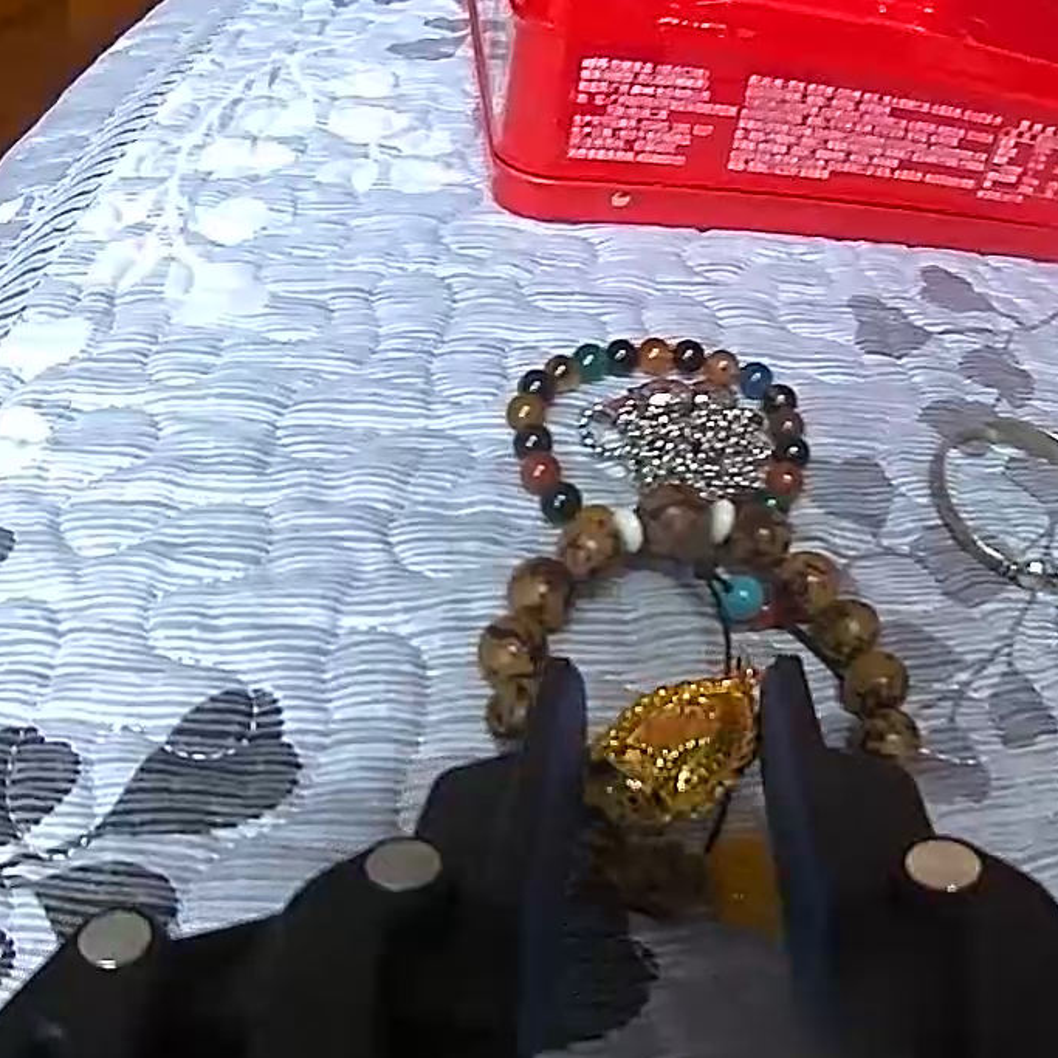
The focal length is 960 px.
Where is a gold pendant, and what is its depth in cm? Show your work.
Location: (687, 739)
Edge pixels: (662, 686), (691, 815)
Size in the image = √((691 − 662)² + (815 − 686)²) = 132 px
Physical size ≈ 1.7 cm
Depth = focal length × physical size ÷ size in the image = 960 × 1.7 ÷ 132 = 12.4 cm
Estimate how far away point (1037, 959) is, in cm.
6.1
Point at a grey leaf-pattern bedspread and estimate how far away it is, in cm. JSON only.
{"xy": [110, 586], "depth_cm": 14.1}
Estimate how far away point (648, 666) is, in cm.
15.6
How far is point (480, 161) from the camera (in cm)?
26.7
